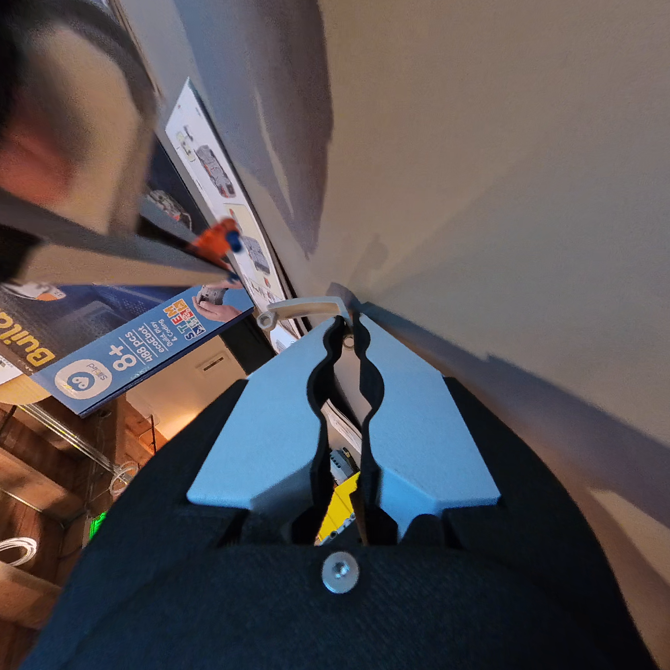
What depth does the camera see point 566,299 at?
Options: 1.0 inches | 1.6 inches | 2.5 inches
2.5 inches
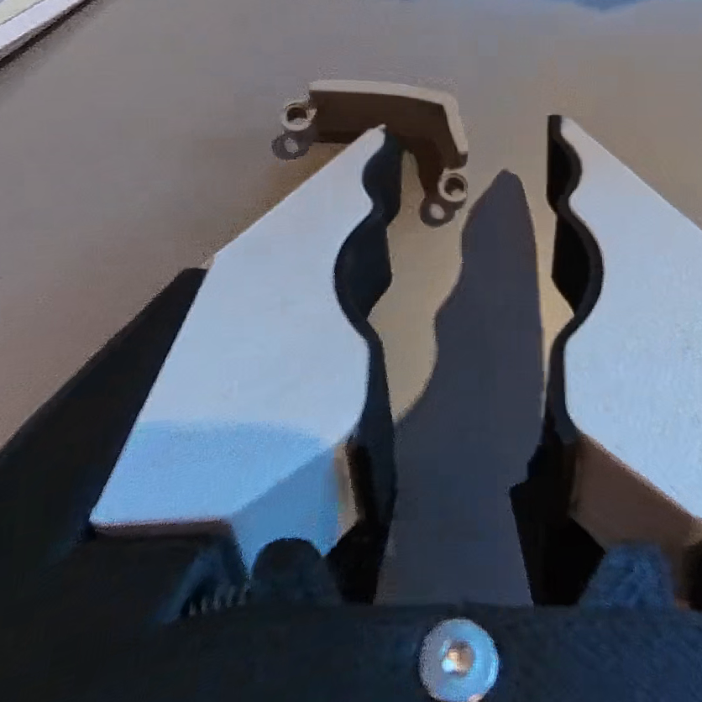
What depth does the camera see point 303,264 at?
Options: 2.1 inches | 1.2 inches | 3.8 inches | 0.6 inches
3.8 inches
